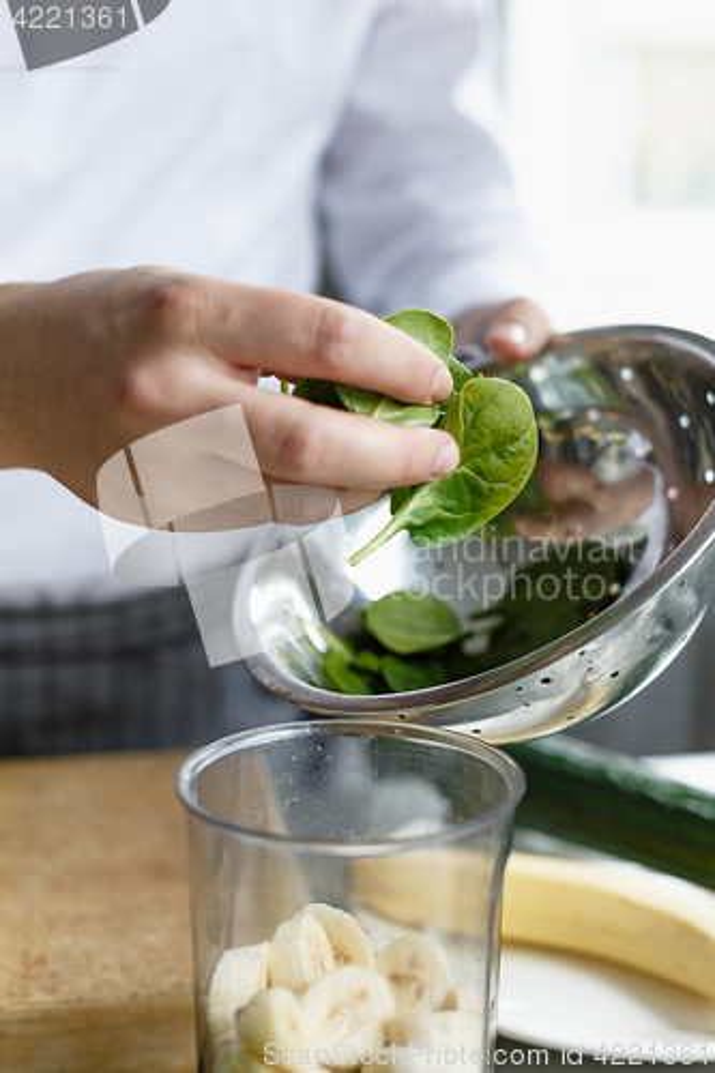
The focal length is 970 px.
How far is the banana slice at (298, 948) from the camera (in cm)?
30.7
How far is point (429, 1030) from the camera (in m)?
0.301
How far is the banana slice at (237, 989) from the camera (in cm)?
30.8
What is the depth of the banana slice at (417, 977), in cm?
31.0
